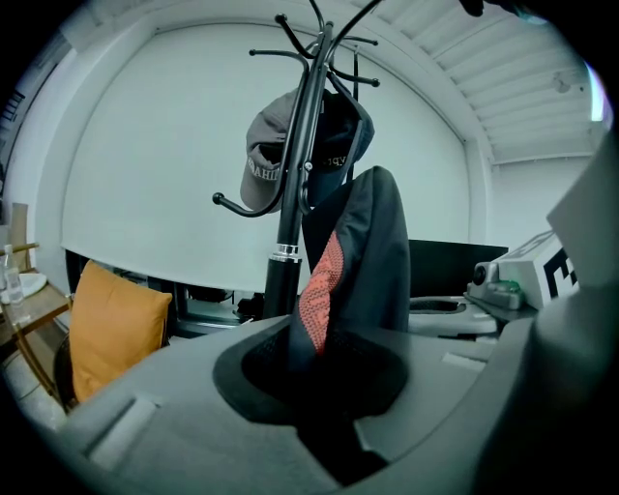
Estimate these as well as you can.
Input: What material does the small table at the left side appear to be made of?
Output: Wood.
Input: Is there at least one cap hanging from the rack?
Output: Yes, there is.
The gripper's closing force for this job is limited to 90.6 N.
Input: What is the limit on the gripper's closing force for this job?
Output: 90.6 N.
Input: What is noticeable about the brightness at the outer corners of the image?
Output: They are dark, nearly black.
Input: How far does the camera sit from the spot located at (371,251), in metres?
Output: Around 0.097m
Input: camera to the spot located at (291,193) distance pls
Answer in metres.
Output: Around 0.191m
